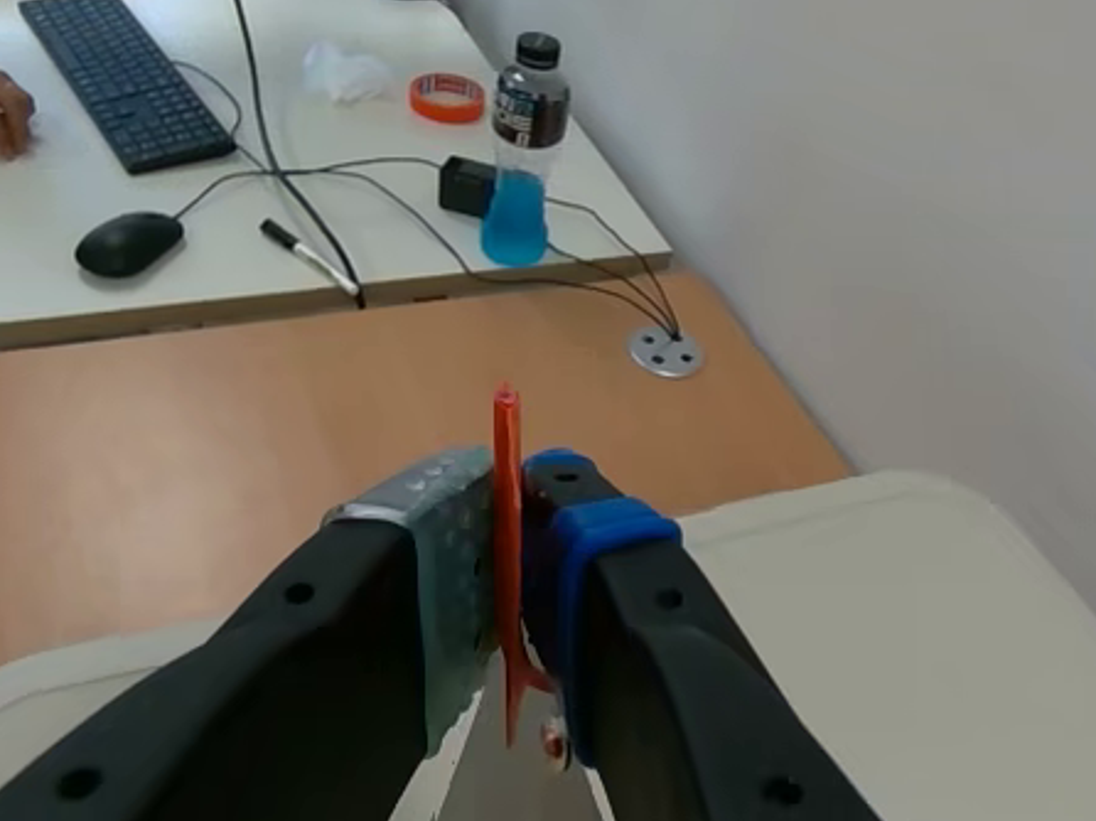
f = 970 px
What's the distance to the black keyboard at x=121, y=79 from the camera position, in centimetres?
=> Somewhere near 106.7 centimetres.
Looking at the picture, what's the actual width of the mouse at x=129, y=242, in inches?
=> Approximately 2.3 inches.
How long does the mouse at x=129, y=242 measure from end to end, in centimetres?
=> I'd put the mouse at x=129, y=242 at 10.3 centimetres.
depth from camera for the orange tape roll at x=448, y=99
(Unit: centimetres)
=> Depth: 117.0 centimetres.
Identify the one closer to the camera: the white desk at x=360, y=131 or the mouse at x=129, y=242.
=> Looks like the mouse.
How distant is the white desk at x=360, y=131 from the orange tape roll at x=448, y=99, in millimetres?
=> About 131 millimetres, straight-line.
